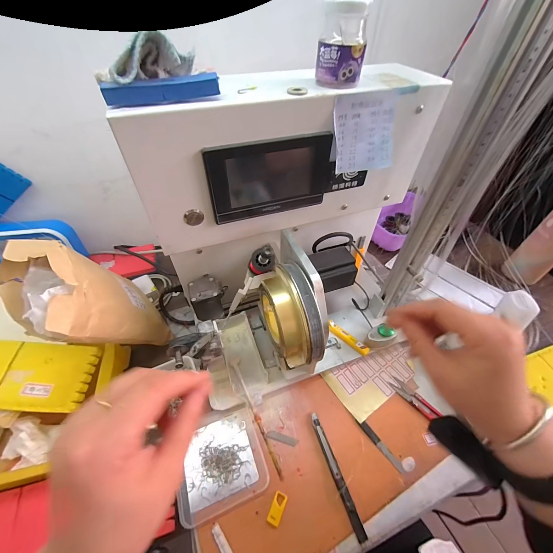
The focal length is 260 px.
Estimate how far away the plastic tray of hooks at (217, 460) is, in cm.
33.5
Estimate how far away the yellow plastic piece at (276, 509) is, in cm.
30.1
